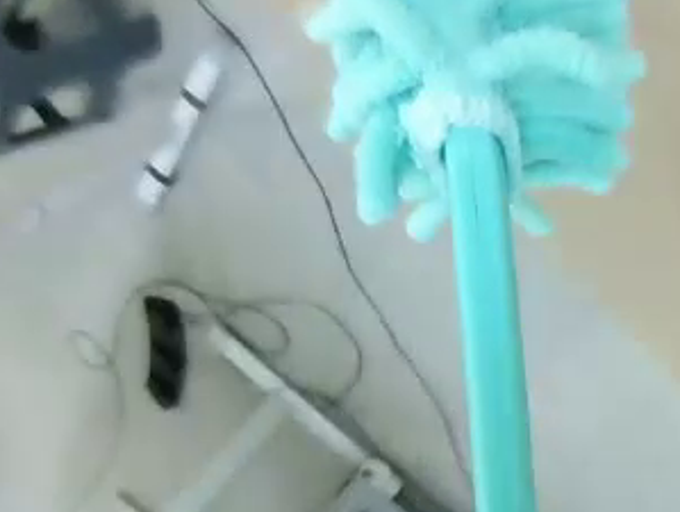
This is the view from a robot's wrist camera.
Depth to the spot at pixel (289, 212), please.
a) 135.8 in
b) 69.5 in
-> b) 69.5 in
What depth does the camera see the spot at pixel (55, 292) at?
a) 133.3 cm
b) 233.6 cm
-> b) 233.6 cm
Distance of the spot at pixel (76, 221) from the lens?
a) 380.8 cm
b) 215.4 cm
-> b) 215.4 cm
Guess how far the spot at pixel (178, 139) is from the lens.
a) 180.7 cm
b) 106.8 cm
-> a) 180.7 cm
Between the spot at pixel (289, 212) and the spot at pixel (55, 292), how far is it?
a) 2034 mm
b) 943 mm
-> b) 943 mm
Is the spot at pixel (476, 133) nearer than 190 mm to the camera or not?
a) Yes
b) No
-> a) Yes
